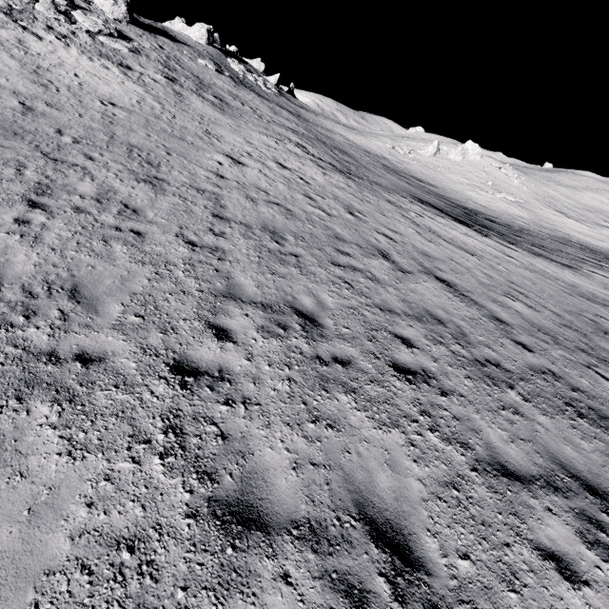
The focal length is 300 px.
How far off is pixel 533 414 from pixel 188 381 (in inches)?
265

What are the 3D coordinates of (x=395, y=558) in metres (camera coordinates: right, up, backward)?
(1.04, -2.89, -3.47)

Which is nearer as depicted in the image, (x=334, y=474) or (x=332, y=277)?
(x=334, y=474)

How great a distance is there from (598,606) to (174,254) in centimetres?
888

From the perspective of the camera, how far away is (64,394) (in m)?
3.91

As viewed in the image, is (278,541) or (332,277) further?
(332,277)

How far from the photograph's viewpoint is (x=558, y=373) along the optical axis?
7.86m

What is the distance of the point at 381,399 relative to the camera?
17.6ft

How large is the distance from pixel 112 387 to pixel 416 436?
4.62 meters

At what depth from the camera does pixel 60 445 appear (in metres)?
3.45

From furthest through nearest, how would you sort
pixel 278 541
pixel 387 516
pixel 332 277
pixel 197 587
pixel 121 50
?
pixel 121 50
pixel 332 277
pixel 387 516
pixel 278 541
pixel 197 587

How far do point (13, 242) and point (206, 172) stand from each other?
7927 millimetres

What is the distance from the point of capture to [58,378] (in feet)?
13.3

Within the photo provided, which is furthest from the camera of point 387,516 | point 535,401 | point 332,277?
point 332,277

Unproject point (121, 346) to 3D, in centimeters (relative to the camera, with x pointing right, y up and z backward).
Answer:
(-284, -66, -473)

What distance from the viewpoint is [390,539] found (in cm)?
362

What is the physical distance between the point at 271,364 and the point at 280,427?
1180 mm

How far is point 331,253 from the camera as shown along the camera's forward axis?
9.81 meters

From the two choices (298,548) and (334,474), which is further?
(334,474)

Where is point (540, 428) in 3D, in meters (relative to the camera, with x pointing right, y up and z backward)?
(4.59, -2.42, -5.94)

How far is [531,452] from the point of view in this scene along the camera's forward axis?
17.6 feet

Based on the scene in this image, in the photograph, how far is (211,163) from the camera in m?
13.6

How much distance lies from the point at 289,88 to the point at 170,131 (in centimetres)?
6145
